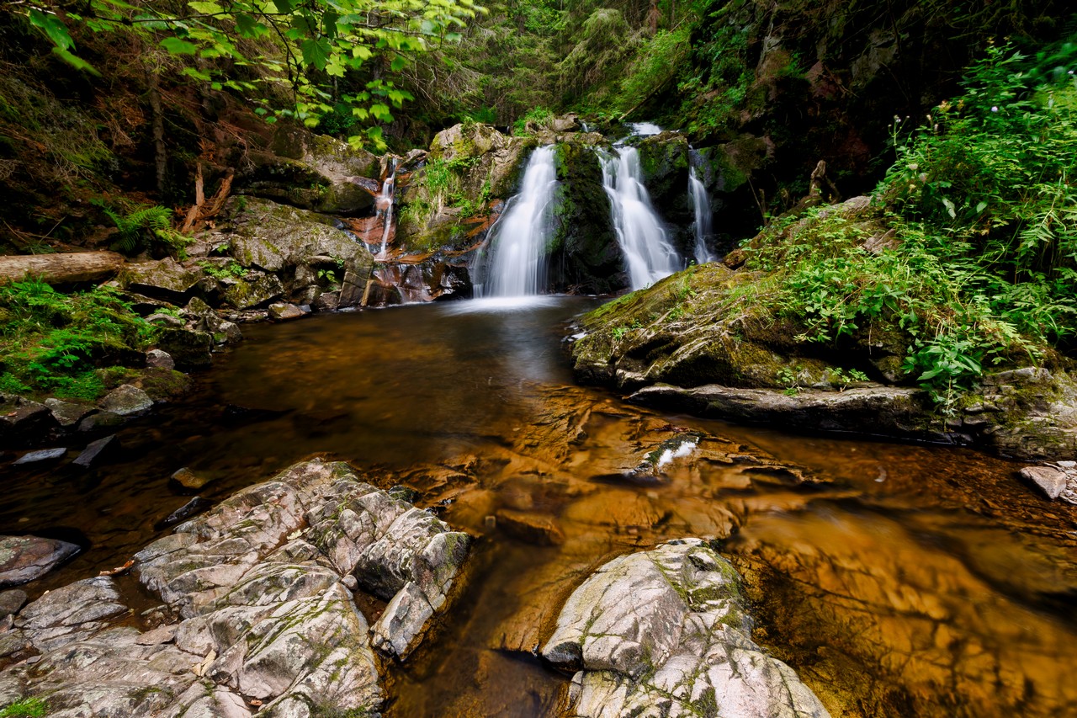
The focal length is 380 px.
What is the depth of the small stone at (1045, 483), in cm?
251.0
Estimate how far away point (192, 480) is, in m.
3.17
